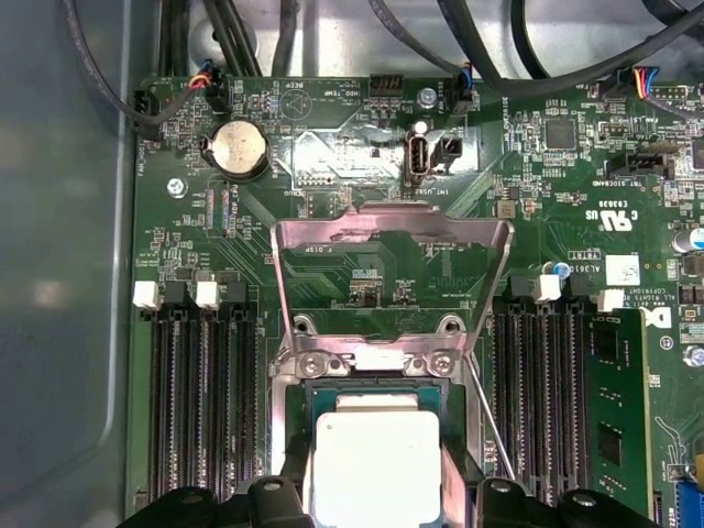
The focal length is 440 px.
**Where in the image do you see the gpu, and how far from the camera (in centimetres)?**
Not in this picture.

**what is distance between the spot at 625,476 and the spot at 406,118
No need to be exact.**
15 cm.

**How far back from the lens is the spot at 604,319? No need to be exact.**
15 cm.

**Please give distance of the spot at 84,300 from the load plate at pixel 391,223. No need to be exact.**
11 cm.

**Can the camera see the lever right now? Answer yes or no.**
Yes.

